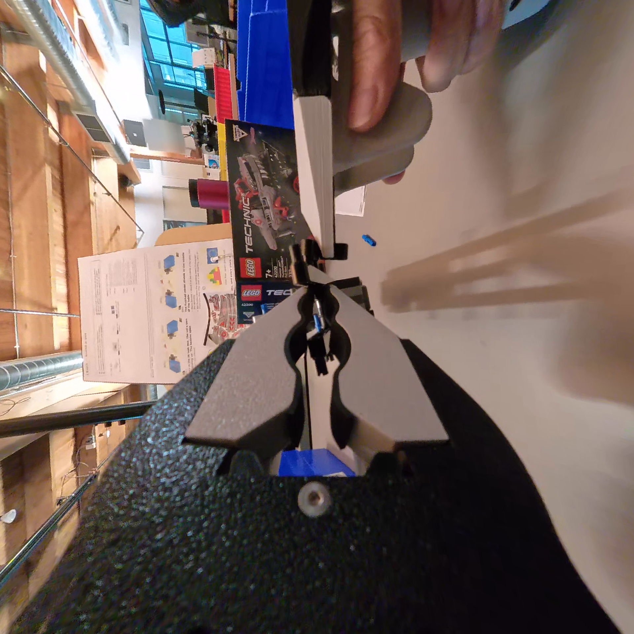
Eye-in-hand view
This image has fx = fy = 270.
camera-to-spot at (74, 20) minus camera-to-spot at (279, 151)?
about 4.25 m
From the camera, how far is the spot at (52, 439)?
about 3.63 m
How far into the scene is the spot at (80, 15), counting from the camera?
about 4.77 m
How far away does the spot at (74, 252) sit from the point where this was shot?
about 4.64 m
